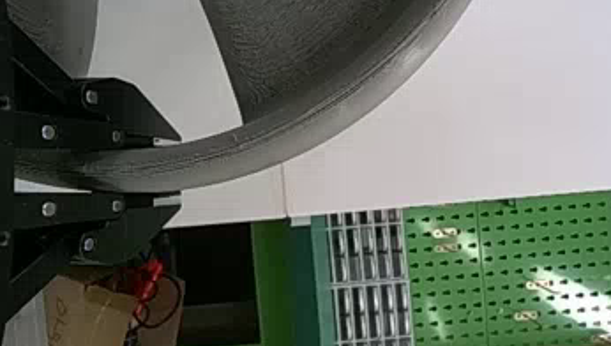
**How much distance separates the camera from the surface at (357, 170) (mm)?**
Roughly 393 mm from the viewpoint.

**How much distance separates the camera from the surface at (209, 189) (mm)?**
Roughly 402 mm from the viewpoint.

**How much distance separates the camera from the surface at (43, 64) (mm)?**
Roughly 107 mm from the viewpoint.

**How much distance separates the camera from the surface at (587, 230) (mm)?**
Roughly 1188 mm from the viewpoint.

